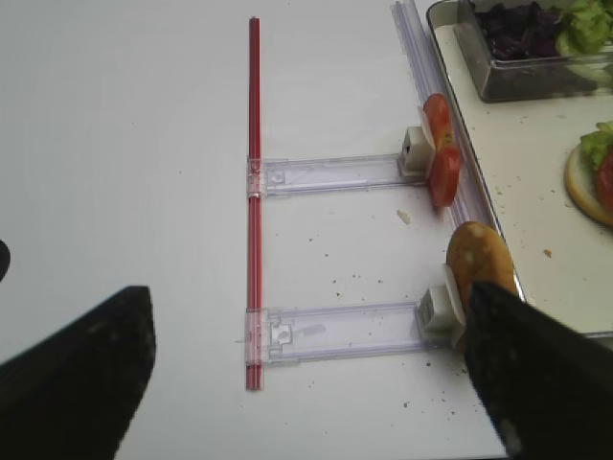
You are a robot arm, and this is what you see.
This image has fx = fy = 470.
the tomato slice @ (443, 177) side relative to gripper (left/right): right
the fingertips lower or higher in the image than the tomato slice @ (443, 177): lower
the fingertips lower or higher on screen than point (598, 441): higher
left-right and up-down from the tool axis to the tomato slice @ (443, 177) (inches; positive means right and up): 4.1, -1.5
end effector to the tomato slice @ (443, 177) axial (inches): 9.1
